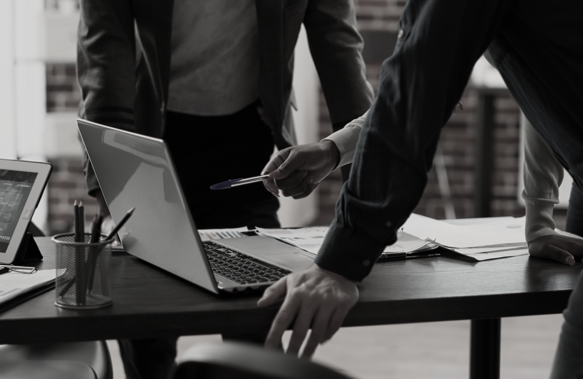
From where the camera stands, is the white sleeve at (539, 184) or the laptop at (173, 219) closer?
The laptop.
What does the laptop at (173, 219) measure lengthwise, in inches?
14.2 in.
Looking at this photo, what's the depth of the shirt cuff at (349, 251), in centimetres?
131.6 cm.
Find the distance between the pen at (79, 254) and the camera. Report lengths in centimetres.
131.3 cm.
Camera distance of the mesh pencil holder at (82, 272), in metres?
1.313 m.
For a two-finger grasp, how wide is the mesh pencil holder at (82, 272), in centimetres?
7.2 cm.
